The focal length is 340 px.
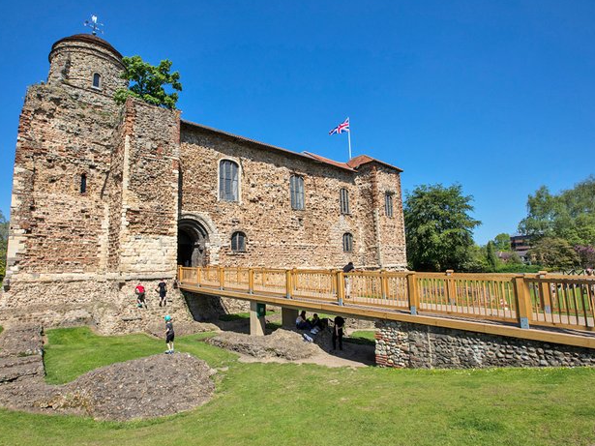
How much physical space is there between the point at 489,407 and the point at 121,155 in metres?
16.3

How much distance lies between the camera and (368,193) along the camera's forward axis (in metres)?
27.7

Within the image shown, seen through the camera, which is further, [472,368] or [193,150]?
[193,150]

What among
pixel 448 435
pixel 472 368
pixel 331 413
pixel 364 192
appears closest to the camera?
pixel 448 435

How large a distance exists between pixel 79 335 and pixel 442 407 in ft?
46.4

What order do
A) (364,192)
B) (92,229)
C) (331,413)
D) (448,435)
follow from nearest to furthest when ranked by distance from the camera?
(448,435) < (331,413) < (92,229) < (364,192)

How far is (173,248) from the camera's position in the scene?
15.8 m

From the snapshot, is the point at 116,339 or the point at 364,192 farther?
the point at 364,192

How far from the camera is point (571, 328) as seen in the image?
21.6ft

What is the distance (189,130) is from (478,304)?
16324 millimetres

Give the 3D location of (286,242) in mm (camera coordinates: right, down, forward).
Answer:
(-752, 1299, 22508)

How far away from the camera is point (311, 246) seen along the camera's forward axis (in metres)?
24.0

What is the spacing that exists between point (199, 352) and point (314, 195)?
15.8 metres

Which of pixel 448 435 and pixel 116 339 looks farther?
pixel 116 339

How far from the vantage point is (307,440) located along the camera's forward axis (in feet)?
16.5

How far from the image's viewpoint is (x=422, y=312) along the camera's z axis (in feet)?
28.0

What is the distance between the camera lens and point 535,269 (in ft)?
128

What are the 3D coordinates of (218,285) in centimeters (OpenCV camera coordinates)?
(-339, 268, 1413)

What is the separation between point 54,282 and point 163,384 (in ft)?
37.0

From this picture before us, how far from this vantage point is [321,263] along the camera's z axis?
24530 millimetres

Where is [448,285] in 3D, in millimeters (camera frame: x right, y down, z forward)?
(3584, 1504, 8267)

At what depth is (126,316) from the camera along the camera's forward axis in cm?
1396

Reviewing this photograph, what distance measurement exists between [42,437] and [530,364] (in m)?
9.13
